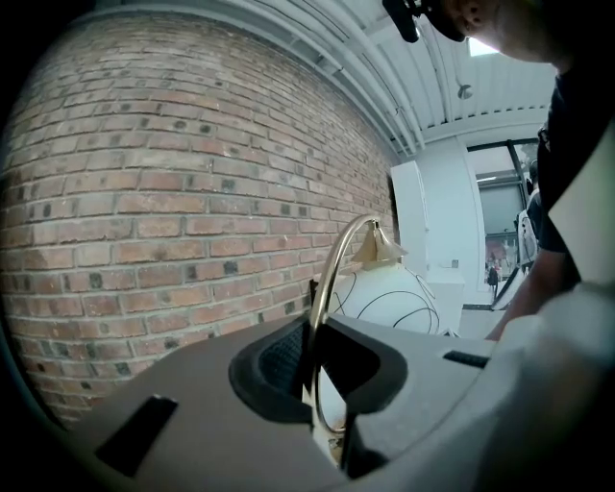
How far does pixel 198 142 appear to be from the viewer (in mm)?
299

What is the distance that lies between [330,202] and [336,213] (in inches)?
2.69

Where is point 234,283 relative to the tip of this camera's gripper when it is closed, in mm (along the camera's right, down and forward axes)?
(-217, 57, 263)

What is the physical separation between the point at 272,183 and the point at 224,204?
0.586ft

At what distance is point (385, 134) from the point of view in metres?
1.611

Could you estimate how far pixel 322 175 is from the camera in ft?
2.082

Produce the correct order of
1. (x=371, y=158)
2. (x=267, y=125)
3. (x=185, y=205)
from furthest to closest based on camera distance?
(x=371, y=158) → (x=267, y=125) → (x=185, y=205)

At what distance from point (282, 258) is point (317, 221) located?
22.6 cm

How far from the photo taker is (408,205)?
1.182m

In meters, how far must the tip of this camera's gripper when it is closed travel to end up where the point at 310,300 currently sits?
0.479

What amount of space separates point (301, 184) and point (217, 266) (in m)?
0.418

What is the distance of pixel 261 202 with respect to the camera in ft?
1.432

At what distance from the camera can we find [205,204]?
1.068 feet

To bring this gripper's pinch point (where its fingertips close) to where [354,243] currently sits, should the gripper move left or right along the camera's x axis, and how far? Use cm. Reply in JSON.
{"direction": "right", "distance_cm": 24.0}

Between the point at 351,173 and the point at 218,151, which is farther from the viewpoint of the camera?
the point at 351,173

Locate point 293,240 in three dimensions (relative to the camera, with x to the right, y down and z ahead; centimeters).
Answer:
(-5.7, -1.4, 51.4)

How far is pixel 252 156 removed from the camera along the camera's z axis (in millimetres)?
412

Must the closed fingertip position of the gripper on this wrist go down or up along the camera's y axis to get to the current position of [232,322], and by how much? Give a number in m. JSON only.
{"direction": "down", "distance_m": 0.168}

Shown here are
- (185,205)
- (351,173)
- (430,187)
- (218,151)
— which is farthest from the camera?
(430,187)

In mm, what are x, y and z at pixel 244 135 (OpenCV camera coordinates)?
(-216, -364, 389)

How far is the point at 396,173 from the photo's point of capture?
4.031 feet

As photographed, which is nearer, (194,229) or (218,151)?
(194,229)

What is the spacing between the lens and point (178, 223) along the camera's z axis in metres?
0.281

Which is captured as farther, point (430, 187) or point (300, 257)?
point (430, 187)

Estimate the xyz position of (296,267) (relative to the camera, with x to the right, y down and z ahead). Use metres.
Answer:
(-0.048, 0.083, 0.519)

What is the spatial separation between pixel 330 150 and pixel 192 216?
0.707 metres

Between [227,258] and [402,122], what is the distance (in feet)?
6.804
